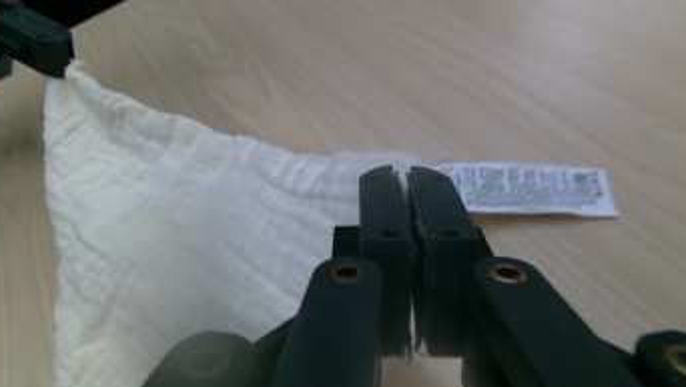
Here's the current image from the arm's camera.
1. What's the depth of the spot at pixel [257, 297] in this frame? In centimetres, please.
About 19.6 cm.
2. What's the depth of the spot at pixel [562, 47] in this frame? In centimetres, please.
About 26.2 cm.
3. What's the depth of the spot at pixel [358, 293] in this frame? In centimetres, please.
About 6.5 cm.
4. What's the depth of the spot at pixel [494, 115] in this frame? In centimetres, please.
About 24.3 cm.
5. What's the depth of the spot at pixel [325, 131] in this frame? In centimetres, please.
About 27.2 cm.
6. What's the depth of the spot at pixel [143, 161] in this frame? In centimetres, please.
About 23.4 cm.
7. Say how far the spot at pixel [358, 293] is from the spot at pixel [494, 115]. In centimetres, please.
About 20.6 cm.
